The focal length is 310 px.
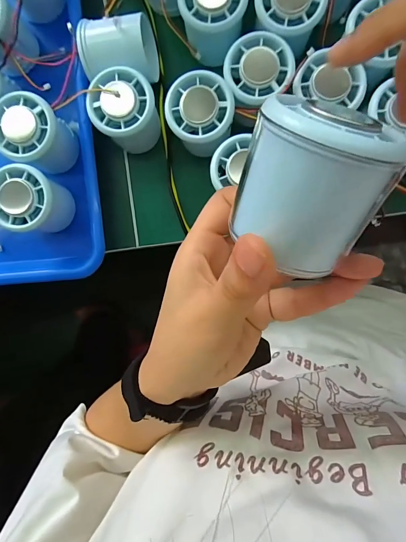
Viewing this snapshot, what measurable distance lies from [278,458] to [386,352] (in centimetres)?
22.7

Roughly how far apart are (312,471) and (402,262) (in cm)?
36.1

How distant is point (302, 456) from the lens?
219 millimetres

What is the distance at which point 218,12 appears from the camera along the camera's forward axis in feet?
0.833

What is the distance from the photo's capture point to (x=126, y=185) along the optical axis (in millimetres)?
317

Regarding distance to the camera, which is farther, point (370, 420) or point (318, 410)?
point (318, 410)

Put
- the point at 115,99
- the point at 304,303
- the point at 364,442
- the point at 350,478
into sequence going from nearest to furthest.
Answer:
1. the point at 304,303
2. the point at 350,478
3. the point at 364,442
4. the point at 115,99

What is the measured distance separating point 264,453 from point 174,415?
0.248 feet

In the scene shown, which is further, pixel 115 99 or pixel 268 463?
pixel 115 99

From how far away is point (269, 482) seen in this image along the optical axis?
0.200m

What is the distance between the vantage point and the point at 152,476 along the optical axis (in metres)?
0.223

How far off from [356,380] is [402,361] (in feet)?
0.287

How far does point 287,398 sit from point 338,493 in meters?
0.093

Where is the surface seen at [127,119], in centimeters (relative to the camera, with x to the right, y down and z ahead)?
(-6.4, -12.8, 26.2)

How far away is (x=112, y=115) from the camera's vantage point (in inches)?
10.29

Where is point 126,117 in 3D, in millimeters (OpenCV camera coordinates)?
(-65, -129, 262)

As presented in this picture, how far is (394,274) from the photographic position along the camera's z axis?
45.9cm

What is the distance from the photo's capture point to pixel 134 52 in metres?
0.260

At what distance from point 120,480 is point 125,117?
288 mm

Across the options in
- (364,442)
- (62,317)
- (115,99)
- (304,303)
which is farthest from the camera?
(62,317)

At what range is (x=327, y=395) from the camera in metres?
0.301

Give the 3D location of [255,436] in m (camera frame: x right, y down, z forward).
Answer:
(0.040, 0.124, 0.233)
